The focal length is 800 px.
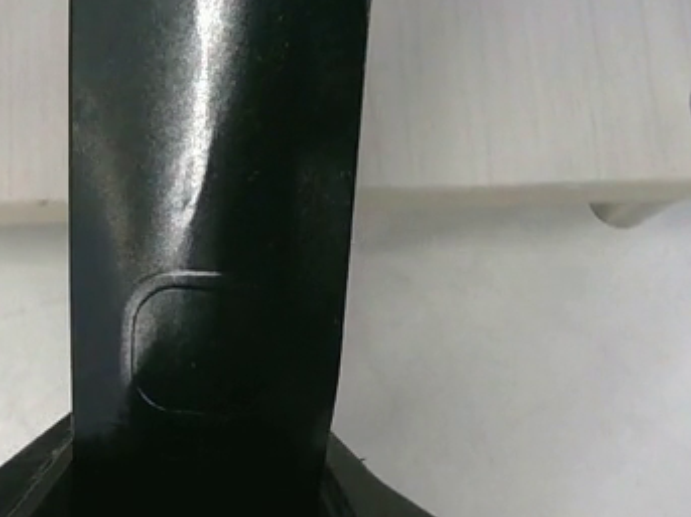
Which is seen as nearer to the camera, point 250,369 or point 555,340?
point 250,369

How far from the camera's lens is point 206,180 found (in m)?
0.103

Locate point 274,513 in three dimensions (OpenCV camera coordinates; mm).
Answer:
(-10, 36, 110)

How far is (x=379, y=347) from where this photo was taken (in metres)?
0.261

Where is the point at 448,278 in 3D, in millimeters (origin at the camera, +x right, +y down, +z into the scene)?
(33, 7, 271)

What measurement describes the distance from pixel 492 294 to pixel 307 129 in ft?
0.587

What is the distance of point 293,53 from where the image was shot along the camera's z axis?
0.336 ft

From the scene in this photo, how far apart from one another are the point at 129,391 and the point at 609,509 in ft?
0.660

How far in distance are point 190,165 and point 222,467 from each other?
4.2cm

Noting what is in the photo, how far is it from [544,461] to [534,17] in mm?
135

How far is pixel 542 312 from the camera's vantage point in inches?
10.78

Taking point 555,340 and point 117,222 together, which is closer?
point 117,222

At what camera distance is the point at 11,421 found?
0.770 feet

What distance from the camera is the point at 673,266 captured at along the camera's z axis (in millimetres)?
286

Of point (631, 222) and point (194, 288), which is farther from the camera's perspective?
point (631, 222)

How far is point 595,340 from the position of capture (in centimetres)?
27.4

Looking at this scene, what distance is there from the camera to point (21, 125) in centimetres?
19.4

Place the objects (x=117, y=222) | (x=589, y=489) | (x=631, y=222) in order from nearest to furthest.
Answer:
1. (x=117, y=222)
2. (x=589, y=489)
3. (x=631, y=222)

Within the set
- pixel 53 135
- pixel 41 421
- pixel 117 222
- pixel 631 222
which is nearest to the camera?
pixel 117 222

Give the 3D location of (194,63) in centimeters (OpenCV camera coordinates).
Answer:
(-1.9, -2.5, 10.2)

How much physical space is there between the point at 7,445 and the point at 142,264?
16.1cm

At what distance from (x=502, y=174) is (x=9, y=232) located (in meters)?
0.154

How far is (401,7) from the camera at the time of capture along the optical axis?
0.219 m
